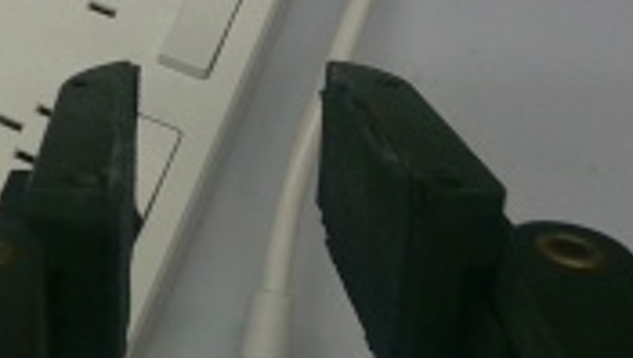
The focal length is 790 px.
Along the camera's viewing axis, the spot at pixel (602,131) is 9 in out.
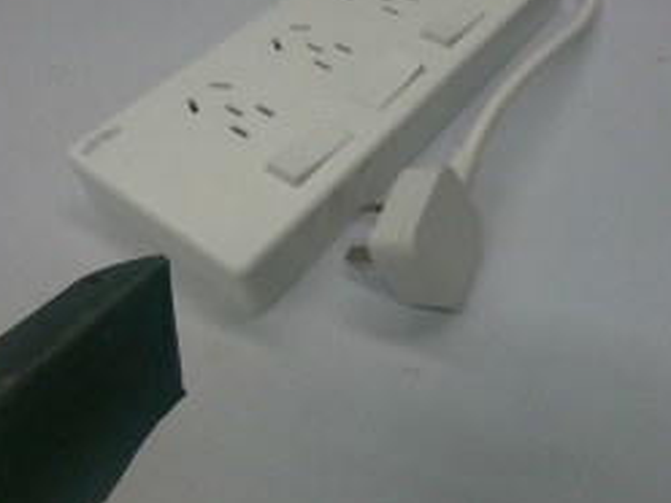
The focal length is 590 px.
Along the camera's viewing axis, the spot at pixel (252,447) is 7 in out.
